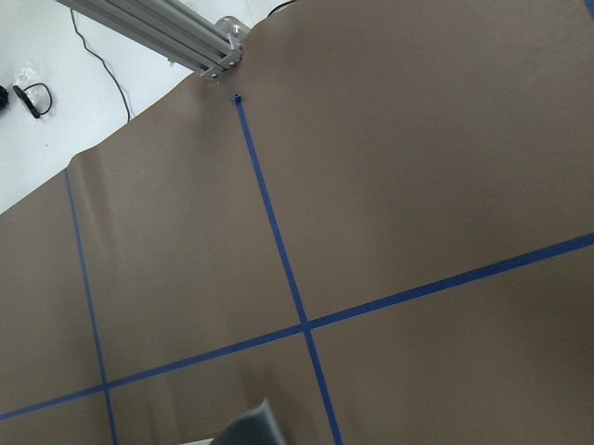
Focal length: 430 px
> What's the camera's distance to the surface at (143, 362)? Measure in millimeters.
676 mm
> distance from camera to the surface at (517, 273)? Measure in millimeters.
419 mm
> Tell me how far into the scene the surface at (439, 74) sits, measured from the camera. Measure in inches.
18.3 in
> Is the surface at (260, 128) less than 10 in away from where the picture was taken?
nope
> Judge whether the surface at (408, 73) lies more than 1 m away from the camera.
nope
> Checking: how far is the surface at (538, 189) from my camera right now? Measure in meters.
0.413 m
